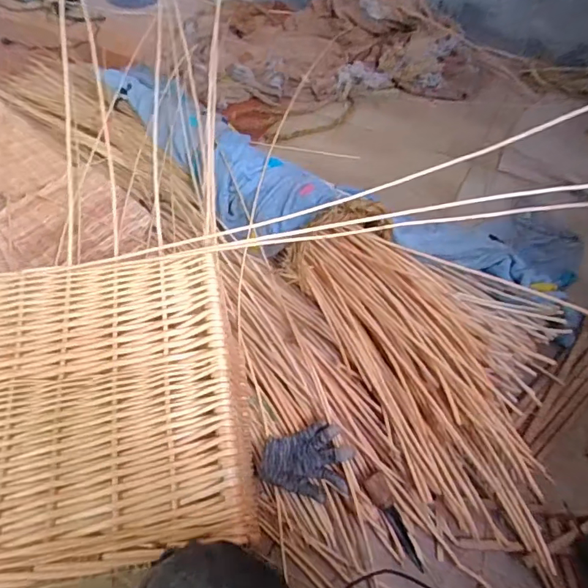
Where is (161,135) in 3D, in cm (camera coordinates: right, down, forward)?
(-32.0, -38.2, 116.1)

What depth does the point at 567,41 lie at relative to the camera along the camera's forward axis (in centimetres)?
139.5

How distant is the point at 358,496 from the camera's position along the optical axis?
78.2cm

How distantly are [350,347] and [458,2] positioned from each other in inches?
46.98

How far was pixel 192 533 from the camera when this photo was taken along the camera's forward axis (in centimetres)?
47.6

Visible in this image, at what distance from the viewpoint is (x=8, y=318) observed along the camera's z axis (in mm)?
585

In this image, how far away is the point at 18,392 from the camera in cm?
54.4

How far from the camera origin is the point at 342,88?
4.573 feet

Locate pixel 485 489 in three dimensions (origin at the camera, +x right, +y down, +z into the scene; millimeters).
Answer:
(307, 313, 771)

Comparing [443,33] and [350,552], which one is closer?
[350,552]

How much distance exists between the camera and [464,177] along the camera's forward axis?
1.23 meters

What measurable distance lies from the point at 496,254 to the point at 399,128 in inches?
18.65

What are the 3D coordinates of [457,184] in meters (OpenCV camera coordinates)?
(0.420, -0.282, 1.239)

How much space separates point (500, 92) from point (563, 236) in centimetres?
51.9

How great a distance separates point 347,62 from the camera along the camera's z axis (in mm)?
1443

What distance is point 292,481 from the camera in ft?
2.61

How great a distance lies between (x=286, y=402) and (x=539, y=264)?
2.036ft

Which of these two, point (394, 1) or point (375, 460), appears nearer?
point (375, 460)

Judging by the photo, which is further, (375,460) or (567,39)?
(567,39)

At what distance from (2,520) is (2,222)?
0.74 metres

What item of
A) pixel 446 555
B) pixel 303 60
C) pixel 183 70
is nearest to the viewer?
pixel 446 555

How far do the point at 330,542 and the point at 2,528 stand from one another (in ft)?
1.55

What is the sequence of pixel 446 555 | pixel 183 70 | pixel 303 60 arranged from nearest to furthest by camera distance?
pixel 446 555, pixel 183 70, pixel 303 60
